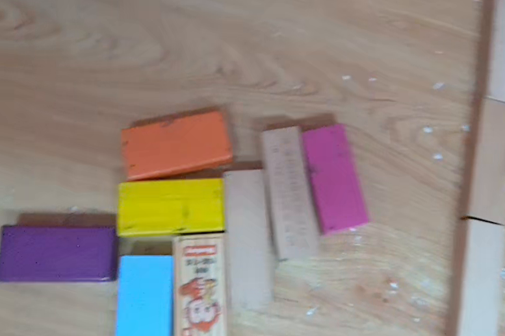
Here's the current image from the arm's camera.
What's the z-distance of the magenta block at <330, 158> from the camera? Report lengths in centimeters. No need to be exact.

The depth is 27 cm.

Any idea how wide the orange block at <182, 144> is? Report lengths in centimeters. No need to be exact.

Looks like 3 cm.

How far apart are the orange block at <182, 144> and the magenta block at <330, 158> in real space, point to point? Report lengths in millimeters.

About 89 mm apart.

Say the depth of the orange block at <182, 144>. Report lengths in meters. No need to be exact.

I'd estimate 0.26 m.

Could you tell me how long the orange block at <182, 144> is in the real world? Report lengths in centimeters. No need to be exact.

around 6 cm

